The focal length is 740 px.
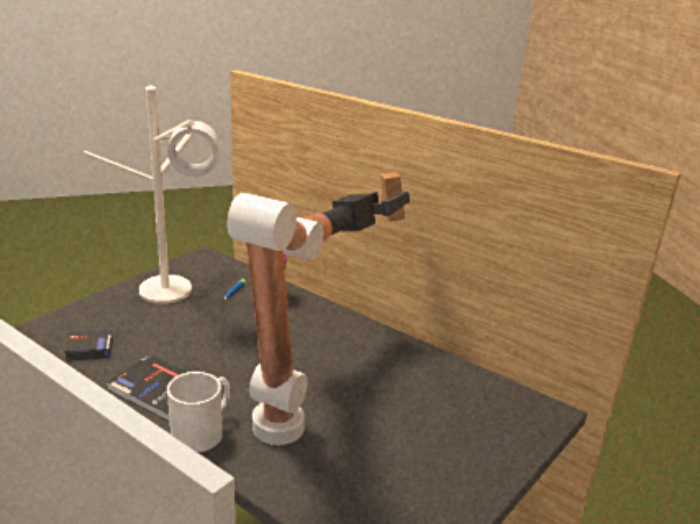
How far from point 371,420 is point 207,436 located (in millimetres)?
298

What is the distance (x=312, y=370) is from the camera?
144.5 centimetres

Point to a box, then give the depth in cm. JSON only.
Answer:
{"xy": [89, 344], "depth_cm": 143.3}

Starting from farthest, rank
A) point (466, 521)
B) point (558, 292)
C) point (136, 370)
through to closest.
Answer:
point (558, 292)
point (136, 370)
point (466, 521)

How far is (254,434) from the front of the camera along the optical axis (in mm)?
1258

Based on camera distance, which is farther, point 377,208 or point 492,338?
point 492,338

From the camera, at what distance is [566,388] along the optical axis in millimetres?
1532

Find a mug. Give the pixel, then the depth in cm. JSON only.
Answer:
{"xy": [197, 418], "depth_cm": 118.3}

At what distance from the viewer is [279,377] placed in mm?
1192

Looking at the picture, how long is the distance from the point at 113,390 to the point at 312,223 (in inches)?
19.12

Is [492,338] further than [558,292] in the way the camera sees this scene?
Yes

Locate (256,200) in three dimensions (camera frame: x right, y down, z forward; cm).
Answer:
(-13.0, -8.6, 102.9)

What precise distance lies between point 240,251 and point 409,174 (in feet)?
2.037

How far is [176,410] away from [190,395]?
0.081 meters

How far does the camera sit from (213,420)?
3.956 feet

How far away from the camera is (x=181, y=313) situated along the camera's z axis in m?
1.606

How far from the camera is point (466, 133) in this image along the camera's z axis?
58.15 inches

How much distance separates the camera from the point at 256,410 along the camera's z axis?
1270 mm

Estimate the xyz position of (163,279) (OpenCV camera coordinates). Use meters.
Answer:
(-0.426, 0.039, 1.661)
